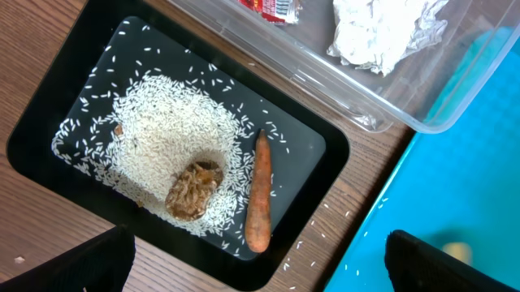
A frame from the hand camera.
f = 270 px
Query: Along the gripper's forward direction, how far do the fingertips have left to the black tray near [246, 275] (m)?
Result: Approx. 0.119 metres
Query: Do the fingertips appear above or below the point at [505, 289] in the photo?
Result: Above
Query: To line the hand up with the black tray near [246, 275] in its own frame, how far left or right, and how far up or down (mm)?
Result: Left by 14 millimetres, then down by 172 millimetres
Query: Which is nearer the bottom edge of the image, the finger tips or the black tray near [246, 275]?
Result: The black tray near [246, 275]
